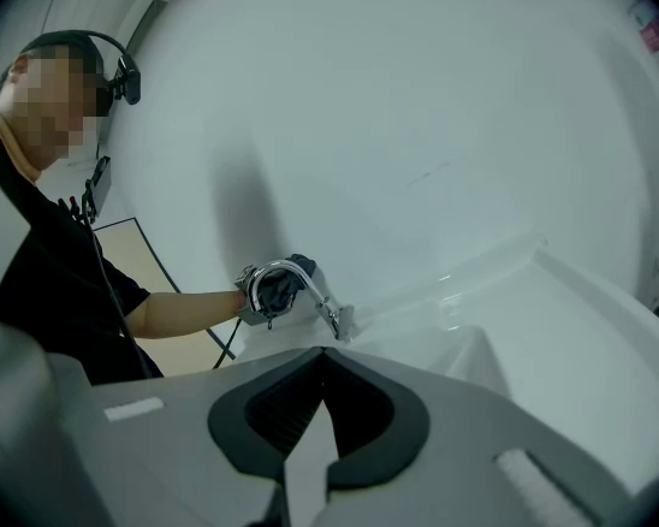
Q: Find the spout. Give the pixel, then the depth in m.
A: (308, 282), 0.428 m
